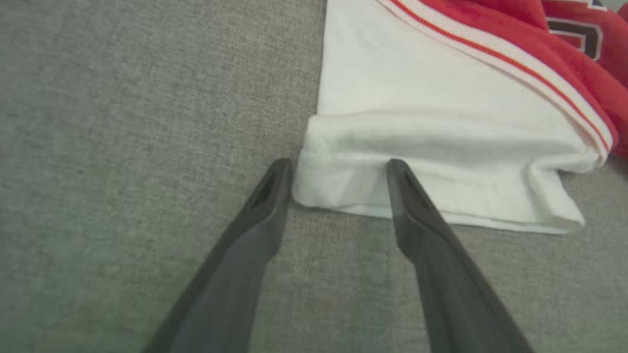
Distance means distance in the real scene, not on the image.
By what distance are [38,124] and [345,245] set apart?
9.1 centimetres

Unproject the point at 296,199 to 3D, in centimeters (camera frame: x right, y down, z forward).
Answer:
(-0.5, 0.7, 9.7)

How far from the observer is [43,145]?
0.257ft

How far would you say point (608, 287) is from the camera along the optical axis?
121 millimetres

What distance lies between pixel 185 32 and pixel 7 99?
0.05 meters

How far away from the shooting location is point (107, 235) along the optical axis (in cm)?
7.8

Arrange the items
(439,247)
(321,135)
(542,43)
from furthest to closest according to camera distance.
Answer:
(542,43) → (321,135) → (439,247)

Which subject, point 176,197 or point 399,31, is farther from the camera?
point 399,31

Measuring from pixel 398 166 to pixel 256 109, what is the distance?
0.164 ft

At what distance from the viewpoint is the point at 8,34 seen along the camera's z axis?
0.08 metres

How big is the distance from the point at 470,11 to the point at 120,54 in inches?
5.70

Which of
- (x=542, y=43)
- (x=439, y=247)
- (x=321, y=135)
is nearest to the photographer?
(x=439, y=247)

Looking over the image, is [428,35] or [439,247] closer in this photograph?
[439,247]

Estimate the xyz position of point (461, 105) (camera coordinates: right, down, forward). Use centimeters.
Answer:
(6.3, -3.0, 12.2)

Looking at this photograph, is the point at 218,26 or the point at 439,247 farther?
the point at 218,26

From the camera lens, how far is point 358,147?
0.330 ft

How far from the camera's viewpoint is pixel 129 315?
0.249 feet

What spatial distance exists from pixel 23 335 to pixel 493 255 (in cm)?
13.8

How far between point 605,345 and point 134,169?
0.598 feet

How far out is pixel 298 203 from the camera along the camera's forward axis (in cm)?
9.7

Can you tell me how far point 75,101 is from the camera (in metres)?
0.08

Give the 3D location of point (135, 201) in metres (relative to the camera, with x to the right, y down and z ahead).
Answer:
(-0.047, 0.006, 0.082)

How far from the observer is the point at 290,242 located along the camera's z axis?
0.304 ft
